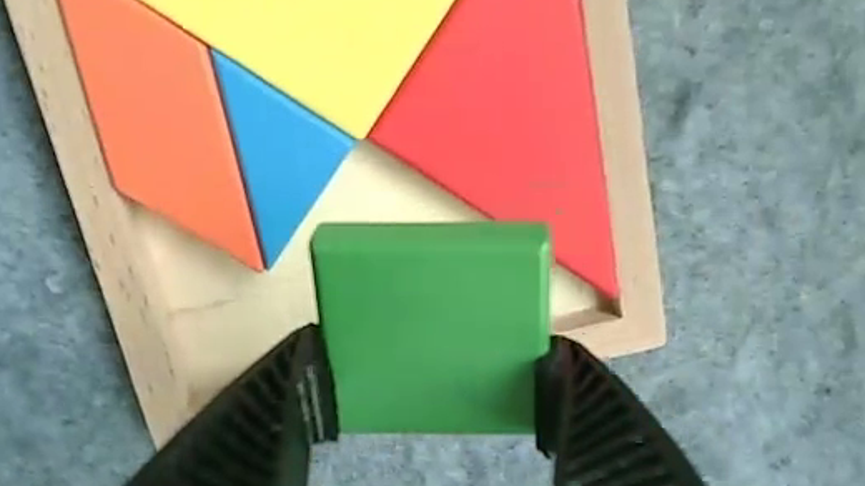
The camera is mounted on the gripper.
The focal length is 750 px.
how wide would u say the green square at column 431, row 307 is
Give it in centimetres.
Something like 3.5 centimetres.

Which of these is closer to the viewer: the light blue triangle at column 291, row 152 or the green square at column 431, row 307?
The green square is in front.

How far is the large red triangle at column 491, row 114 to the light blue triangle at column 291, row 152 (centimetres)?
Around 4.2 centimetres.

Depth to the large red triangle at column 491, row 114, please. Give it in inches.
Close to 6.2 inches.

